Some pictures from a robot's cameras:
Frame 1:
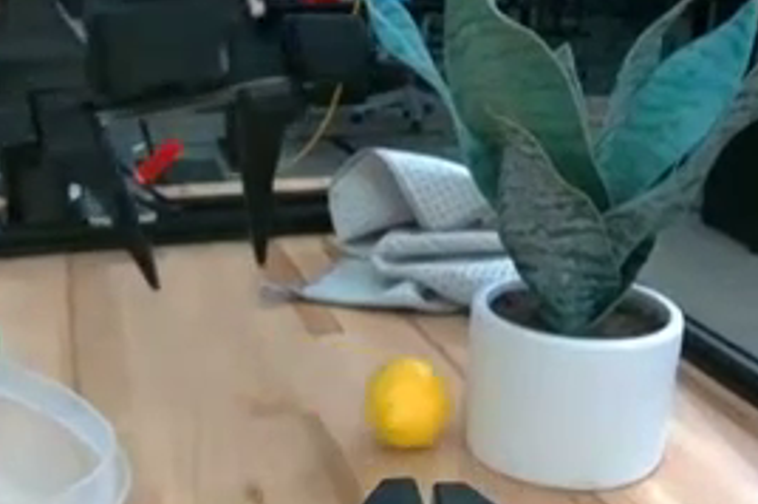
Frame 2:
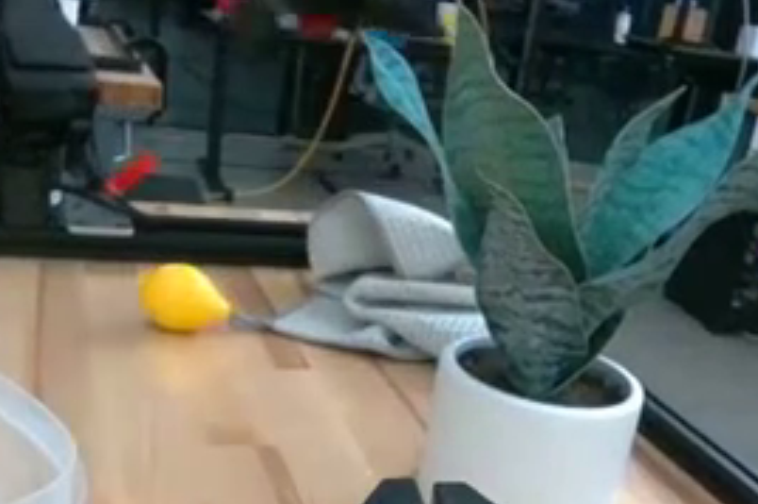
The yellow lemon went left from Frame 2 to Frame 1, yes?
no
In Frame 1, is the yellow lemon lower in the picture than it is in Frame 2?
yes
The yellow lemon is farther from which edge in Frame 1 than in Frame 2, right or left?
left
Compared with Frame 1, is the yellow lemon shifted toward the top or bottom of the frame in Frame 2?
top
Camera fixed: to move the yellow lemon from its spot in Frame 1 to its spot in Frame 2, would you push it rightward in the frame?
no
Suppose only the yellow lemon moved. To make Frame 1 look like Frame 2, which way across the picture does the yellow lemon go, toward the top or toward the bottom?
toward the top
